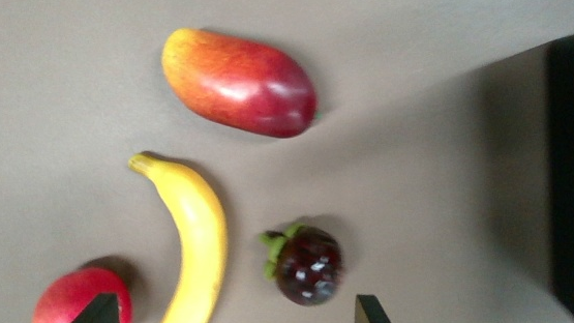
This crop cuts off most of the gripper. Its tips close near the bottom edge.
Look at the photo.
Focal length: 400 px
How long is a straight line from the fingertips to the banana @ column 189, row 252? Round it.
~17 cm
I need the distance from the fingertips to the dark round fruit @ column 306, row 265. Round it.
~15 cm
